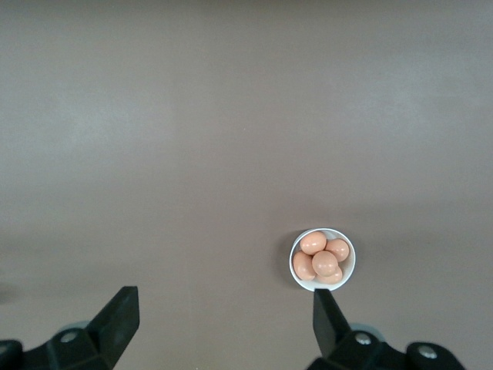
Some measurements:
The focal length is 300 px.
(1) I need the approach-axis distance from the fingertips to the white bowl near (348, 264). (Unit: inches) Tell me briefly.
Solution: 14.5 inches from the fingertips.
(2) The brown egg near (302, 261): still ahead of the fingertips after they advance 10 inches in the direction they face? Reply YES or NO.
Solution: YES
(3) Compared with the jaws, is the brown egg near (302, 261) on the left or the right? Tell me briefly.
Solution: My answer: right.
(4) What's the horizontal offset of the white bowl from the tool tip in this view? (Unit: inches) Answer in a sentence.
Solution: It comes to 7.8 inches right.
